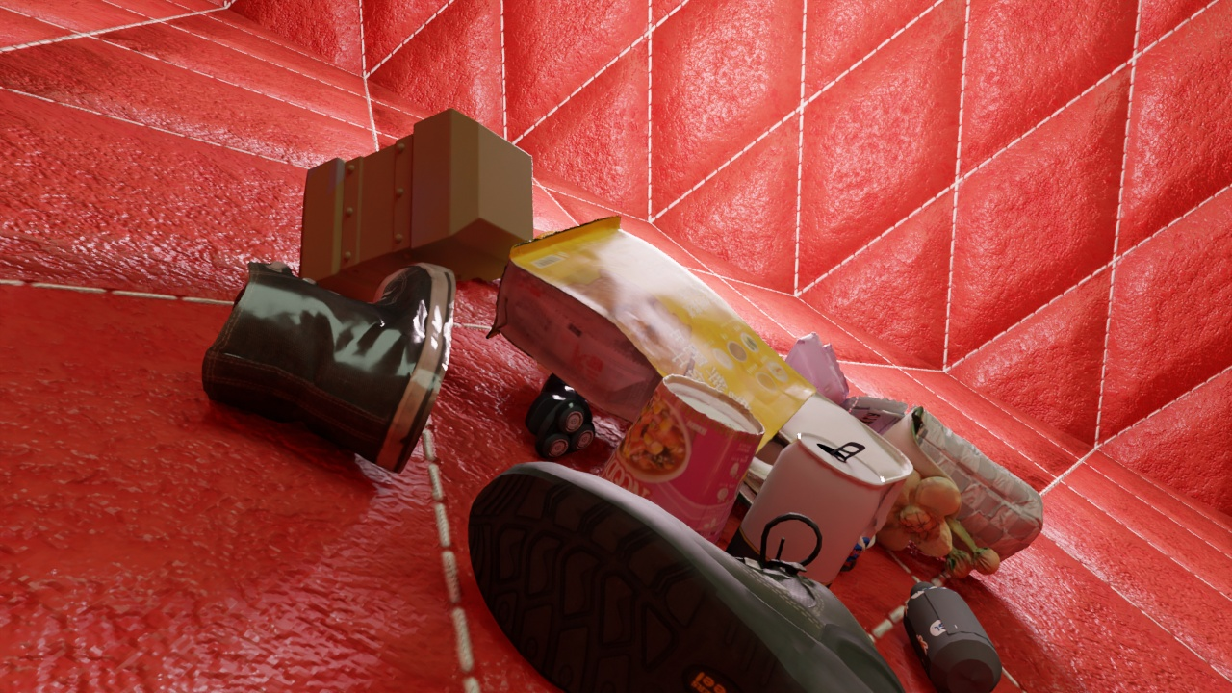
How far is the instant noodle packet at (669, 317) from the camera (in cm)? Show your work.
Edge pixels: (513, 246), (778, 432)
Physical span ≈ 24.7 cm
Span in pixels = √((778 − 513)² + (432 − 246)²) = 324 px
Focal length ≈ 880 px
Depth = focal length × physical span ÷ span in pixels = 880 × 24.7 ÷ 324 = 67.1 cm
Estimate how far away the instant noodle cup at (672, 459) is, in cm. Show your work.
Edge pixels: (624, 434), (735, 500)
Physical span ≈ 8.0 cm
Span in pixels = √((735 − 624)² + (500 − 434)²) = 129 px
Depth = focal length × physical span ÷ span in pixels = 880 × 8.0 ÷ 129 = 54.6 cm
